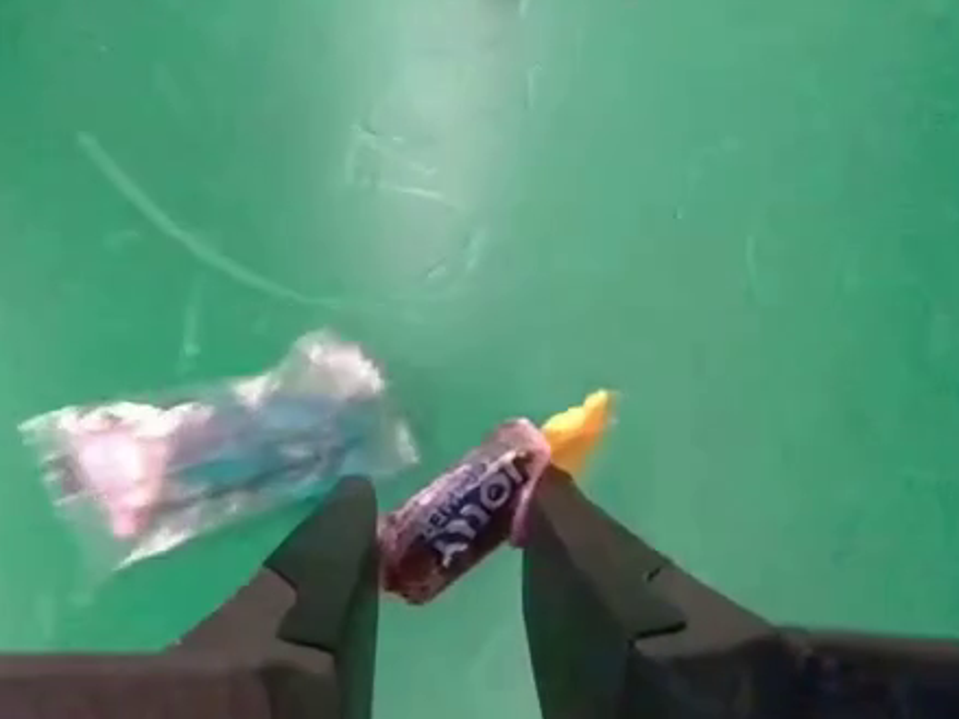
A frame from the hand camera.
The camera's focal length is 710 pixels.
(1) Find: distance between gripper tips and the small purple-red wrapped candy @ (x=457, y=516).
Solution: 8 mm away.
